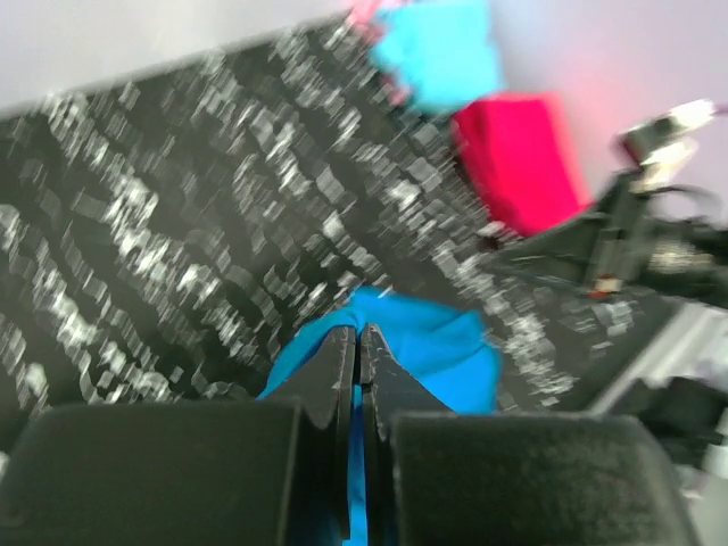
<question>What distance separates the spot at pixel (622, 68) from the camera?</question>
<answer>62.8cm, roughly.</answer>
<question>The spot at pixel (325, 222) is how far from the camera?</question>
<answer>Roughly 60.4cm from the viewpoint.</answer>
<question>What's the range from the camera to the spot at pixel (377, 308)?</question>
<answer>Somewhere near 56.2cm.</answer>
